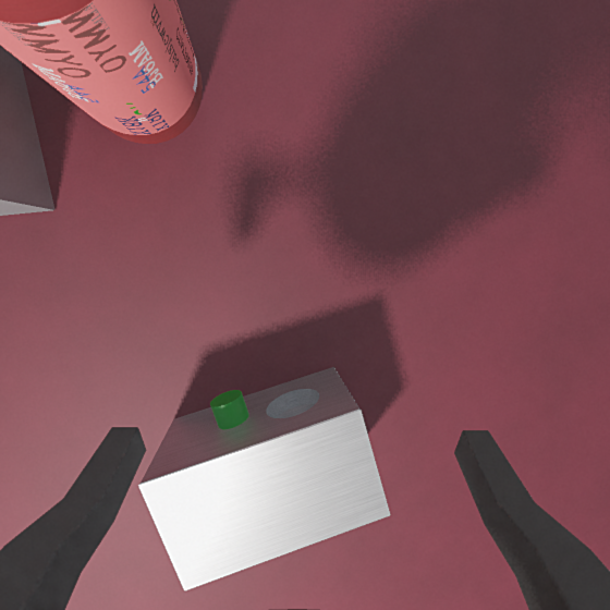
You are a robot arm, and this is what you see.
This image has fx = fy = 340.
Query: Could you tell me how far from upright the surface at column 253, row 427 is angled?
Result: 0 deg
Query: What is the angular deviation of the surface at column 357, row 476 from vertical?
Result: 90 deg
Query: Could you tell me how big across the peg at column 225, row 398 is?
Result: 17 millimetres
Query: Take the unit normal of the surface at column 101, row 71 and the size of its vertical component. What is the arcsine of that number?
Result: 0 deg
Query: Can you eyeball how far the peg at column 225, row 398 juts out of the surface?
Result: 13 millimetres
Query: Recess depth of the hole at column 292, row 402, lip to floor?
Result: 10 millimetres
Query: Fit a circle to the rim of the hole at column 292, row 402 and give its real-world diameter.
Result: 30 millimetres
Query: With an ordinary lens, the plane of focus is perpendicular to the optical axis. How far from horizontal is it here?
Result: 11 deg
